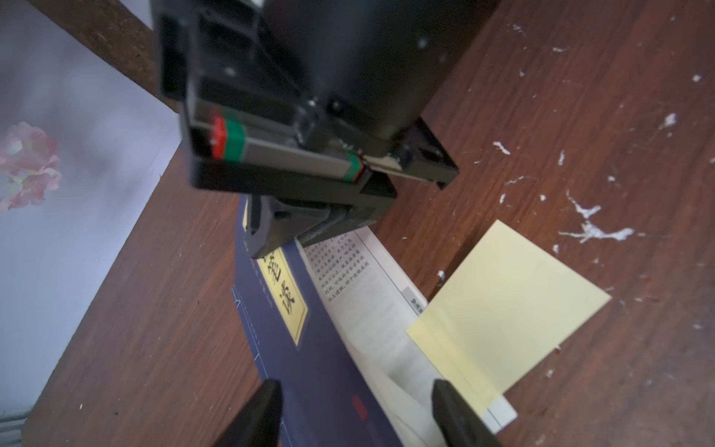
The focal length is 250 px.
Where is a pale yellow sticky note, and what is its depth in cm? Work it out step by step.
Pixel: (512, 301)
Edge pixels: (435, 366), (555, 258)
Apparent span = √((555 − 435)² + (366 − 258)²) = 161 px
True span ≈ 8.1 cm
Distance from the camera = focal length × true span / apparent span = 250 × 8.1 / 161 = 12.6 cm
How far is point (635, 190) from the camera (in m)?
0.119
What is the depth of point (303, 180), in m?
0.077
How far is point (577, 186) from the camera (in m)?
0.130
